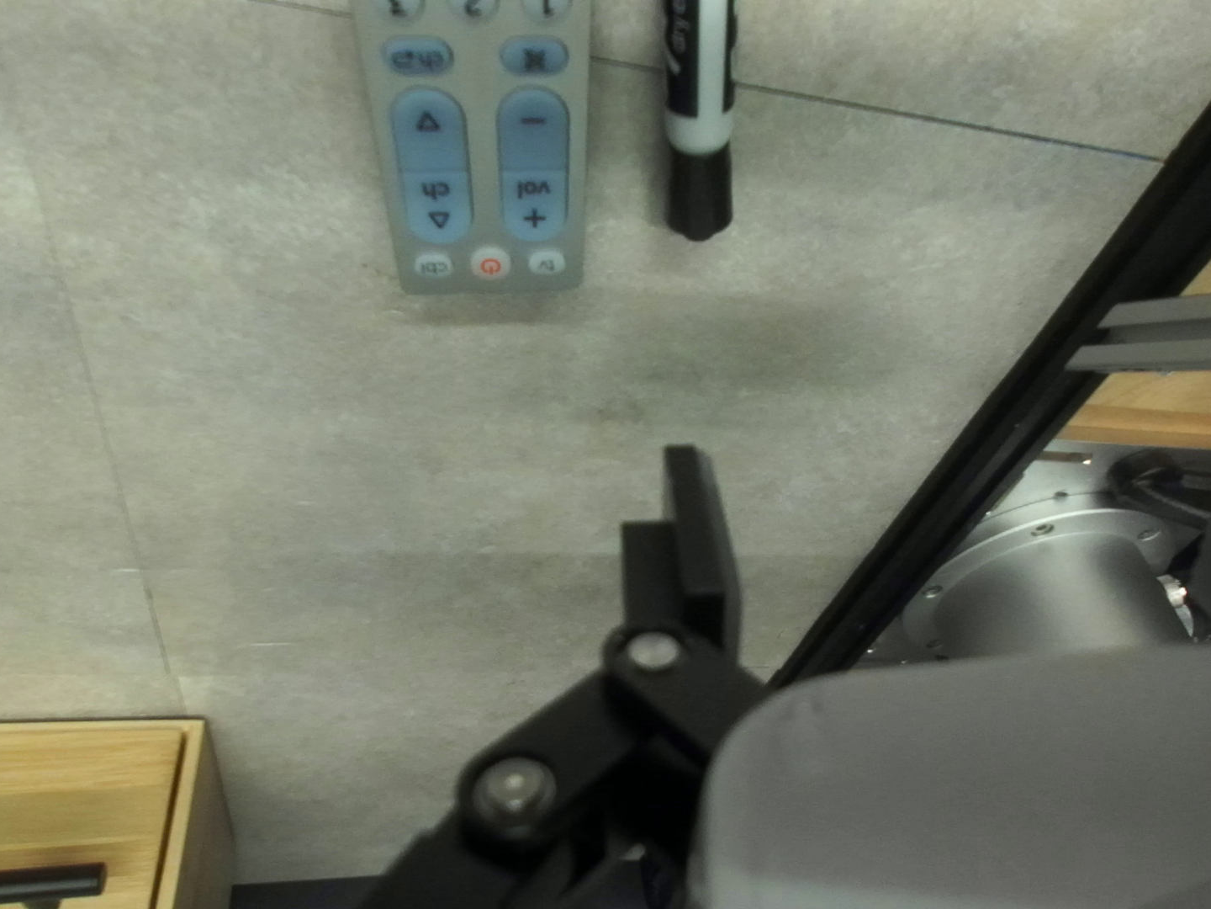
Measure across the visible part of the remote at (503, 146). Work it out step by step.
True size ≈ 4.6 cm
Edge pixels: (377, 146), (586, 146)
Apparent size = 586 − 377 = 209 px
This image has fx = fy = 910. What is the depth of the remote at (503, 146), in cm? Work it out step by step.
Distance = focal length × true size ÷ apparent size = 910 × 4.6 ÷ 209 = 20.0 cm
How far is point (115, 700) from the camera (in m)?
0.42
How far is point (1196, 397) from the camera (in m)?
0.35
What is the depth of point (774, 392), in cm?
30.9
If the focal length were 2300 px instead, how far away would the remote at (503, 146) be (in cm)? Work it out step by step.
Distance = focal length × true size ÷ apparent size = 2300 × 4.6 ÷ 209 = 50.6 cm
